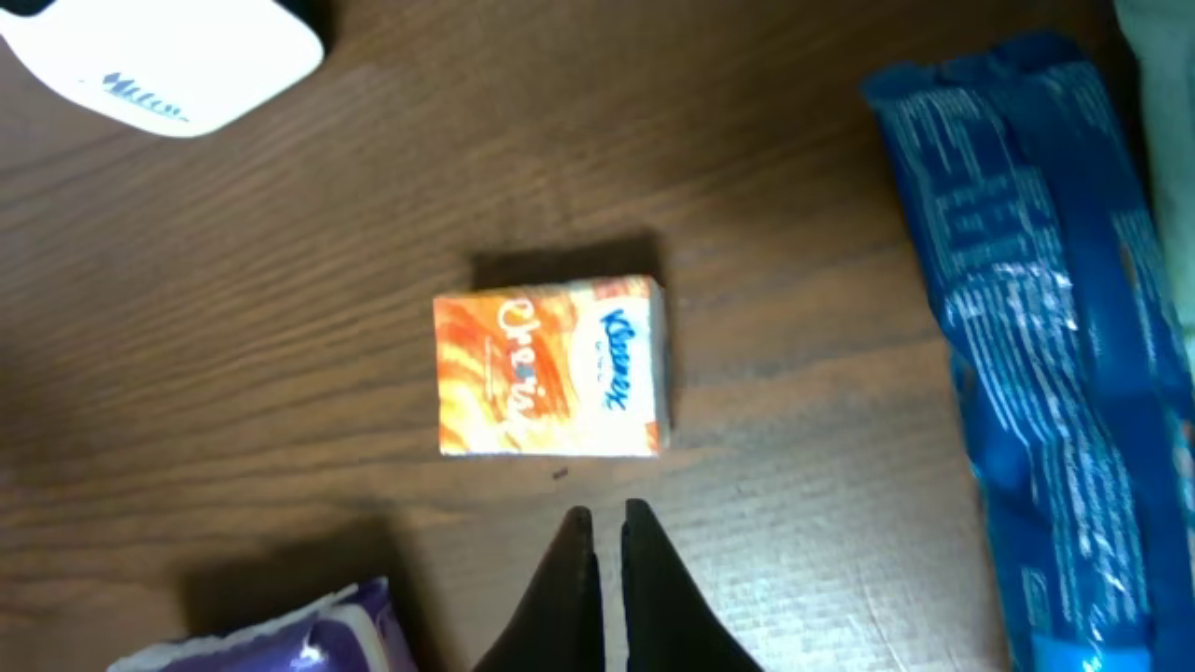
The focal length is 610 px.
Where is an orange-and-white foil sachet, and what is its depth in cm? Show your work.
Position in the image: (549, 351)
Edge pixels: (548, 287), (554, 455)
Size in the image = √((554 - 548)² + (455 - 287)²) = 168 px
Physical size ≈ 5.2 cm
Depth = focal length × physical size / size in the image = 610 × 5.2 / 168 = 18.9 cm
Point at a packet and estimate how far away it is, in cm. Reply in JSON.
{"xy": [1031, 226], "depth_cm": 14.0}
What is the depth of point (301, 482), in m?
0.253
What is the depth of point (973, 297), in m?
0.148
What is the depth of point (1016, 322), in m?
0.144
